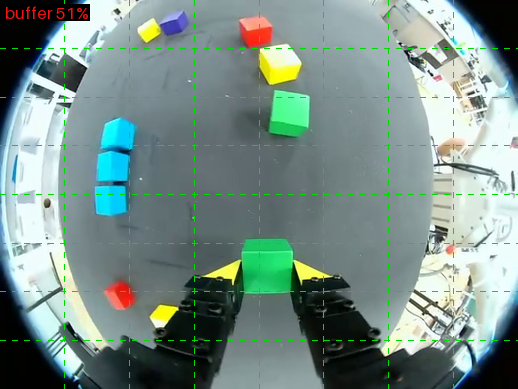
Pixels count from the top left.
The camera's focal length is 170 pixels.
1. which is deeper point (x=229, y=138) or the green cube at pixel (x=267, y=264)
point (x=229, y=138)
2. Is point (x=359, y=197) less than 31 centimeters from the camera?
yep
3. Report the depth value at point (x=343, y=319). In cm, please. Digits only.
5.3
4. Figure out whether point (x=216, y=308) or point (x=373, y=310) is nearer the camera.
point (x=216, y=308)
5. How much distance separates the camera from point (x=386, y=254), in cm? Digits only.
16.8
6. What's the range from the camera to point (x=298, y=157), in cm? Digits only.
15.5
